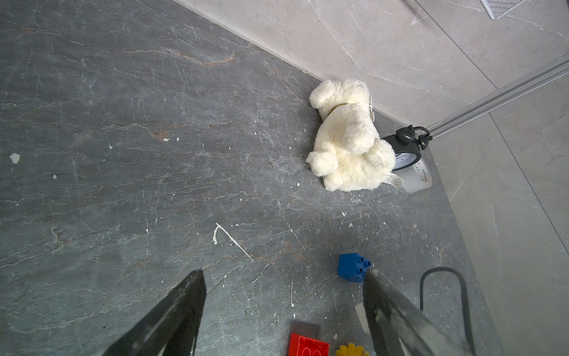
Scanning the photo bottom row first and moving up, which gets encountered earlier, the blue brick at (x=354, y=265) or the plush toy at (x=350, y=132)?
the blue brick
Would the black alarm clock at (x=407, y=145) have to move leftward in the picture to reach its centre?
yes
In the camera's view, which way, right or left, should the blue brick at (x=354, y=265) be pushed to move it away from the gripper?
right
